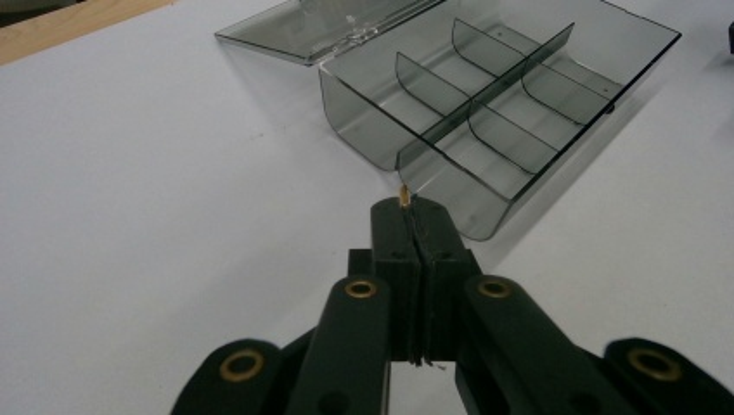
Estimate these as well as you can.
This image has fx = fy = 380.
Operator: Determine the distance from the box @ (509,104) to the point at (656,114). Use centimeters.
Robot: Roughly 9.9 cm.
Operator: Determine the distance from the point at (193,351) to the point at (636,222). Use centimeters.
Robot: Roughly 22.9 cm.
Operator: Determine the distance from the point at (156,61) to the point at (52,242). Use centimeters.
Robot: Roughly 14.7 cm.
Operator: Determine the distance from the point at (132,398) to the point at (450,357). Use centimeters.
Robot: Roughly 13.9 cm.
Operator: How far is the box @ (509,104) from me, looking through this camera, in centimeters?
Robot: Roughly 24.6 cm.
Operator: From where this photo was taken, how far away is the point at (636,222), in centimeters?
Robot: Roughly 20.0 cm.
